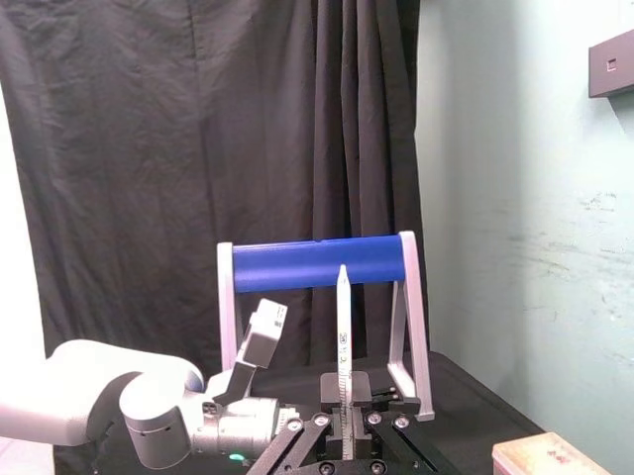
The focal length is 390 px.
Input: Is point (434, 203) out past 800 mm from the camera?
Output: yep
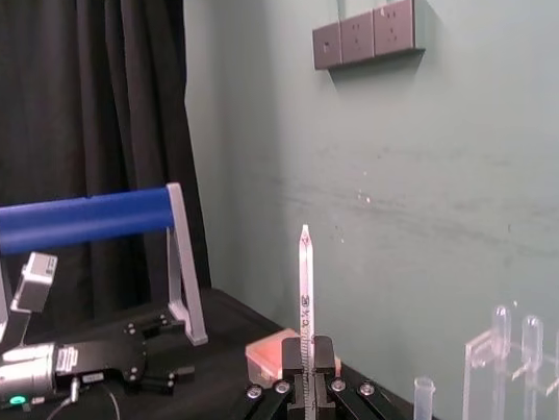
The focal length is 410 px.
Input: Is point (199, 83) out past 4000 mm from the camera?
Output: nope
